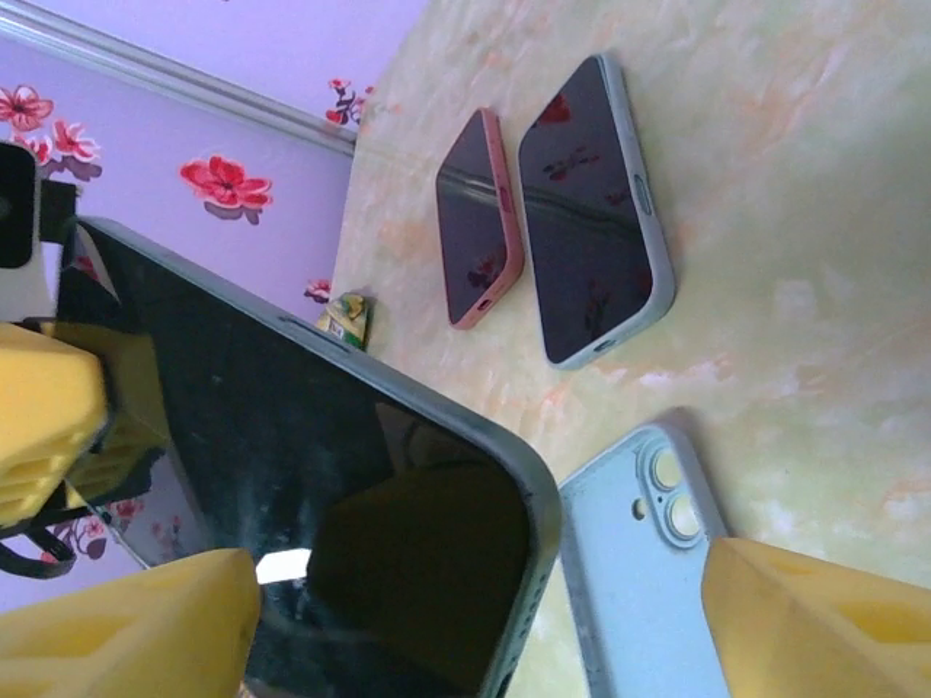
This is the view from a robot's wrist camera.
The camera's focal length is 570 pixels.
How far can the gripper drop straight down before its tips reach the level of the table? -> 113 mm
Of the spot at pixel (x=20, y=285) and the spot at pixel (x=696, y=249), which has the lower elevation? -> The spot at pixel (x=696, y=249)
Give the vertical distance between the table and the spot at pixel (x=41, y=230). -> 211 mm
